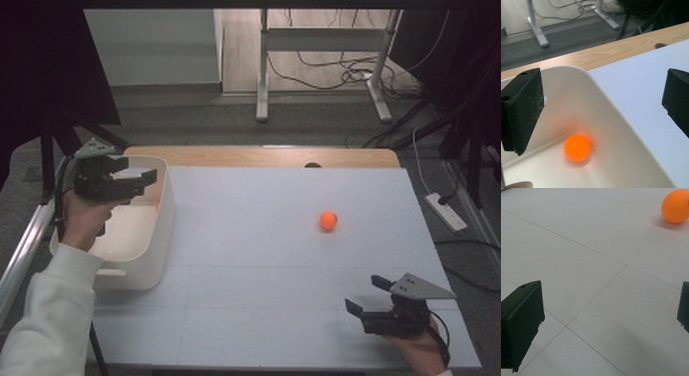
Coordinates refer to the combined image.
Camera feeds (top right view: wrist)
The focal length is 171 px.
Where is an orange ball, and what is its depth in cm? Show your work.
Pixel: (578, 147)
Opposite edges: (577, 134), (577, 161)
Span in pixels = 161 - 134 = 27 px
Physical span ≈ 4.1 cm
Distance = focal length × physical span / span in pixels = 171 × 4.1 / 27 = 26.0 cm
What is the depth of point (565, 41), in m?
1.64
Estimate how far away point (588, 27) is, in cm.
183.3
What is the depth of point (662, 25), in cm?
153.0
